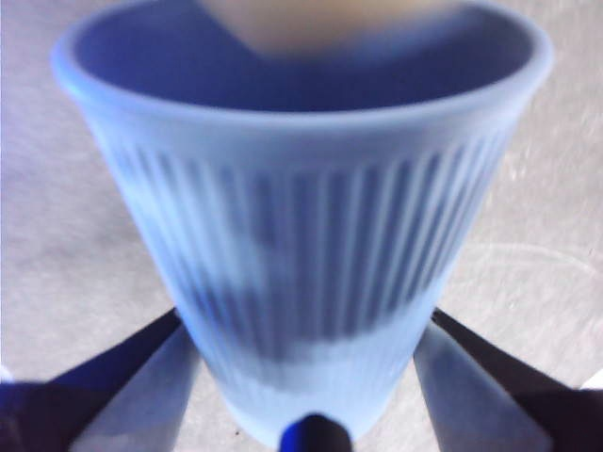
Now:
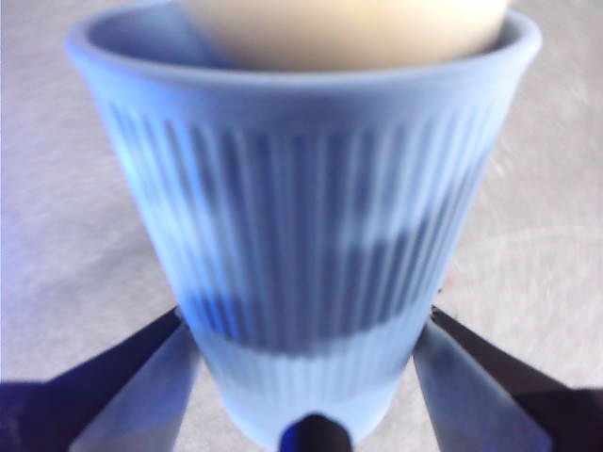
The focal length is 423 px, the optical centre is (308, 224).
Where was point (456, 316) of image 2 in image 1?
hidden
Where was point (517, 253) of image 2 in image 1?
[499, 263]
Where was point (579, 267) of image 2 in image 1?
[546, 289]
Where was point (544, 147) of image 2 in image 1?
[559, 164]
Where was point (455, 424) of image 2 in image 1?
on the gripper
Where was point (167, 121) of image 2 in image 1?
moved
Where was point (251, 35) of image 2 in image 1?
out of view
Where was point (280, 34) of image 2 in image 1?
out of view
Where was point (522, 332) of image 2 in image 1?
hidden
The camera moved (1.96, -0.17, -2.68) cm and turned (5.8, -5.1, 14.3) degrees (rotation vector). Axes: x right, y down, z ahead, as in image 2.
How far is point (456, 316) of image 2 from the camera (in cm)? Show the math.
Match in image 1: hidden, so can't triangulate
Estimated depth ≈ 34.3 cm
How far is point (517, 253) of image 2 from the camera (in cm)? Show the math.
Match in image 1: (499, 263)
Lens distortion: small
Without the rotation = (499, 263) rotated by (-5.8, 5.1, -14.3) degrees = (558, 253)
Parallax in x = 558 − 517 = 41 px
Pixels from centre = 558 − 308 = 250 px
Depth = (focal length × move right − pixels from centre × move ahead) ÷ parallax = (423 × 1.96 − 250 × (-2.68)) ÷ 41 = (829.08 − (-670)) ÷ 41 = 1499.08 ÷ 41 = 36.6 cm
